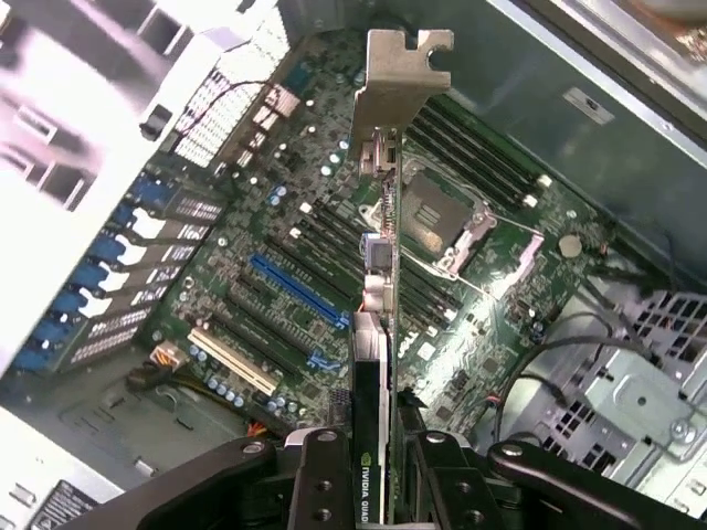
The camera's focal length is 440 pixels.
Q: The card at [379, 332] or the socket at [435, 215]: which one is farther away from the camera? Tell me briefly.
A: The socket is further.
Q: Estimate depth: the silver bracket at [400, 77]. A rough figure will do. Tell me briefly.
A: The camera is 112 mm from the silver bracket at [400, 77].
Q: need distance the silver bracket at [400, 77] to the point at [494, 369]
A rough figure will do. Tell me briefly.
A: Approximately 317 mm.
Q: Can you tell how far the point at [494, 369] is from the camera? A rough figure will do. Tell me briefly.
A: About 376 mm from the camera.
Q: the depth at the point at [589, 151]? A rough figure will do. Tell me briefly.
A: 302 mm or so.
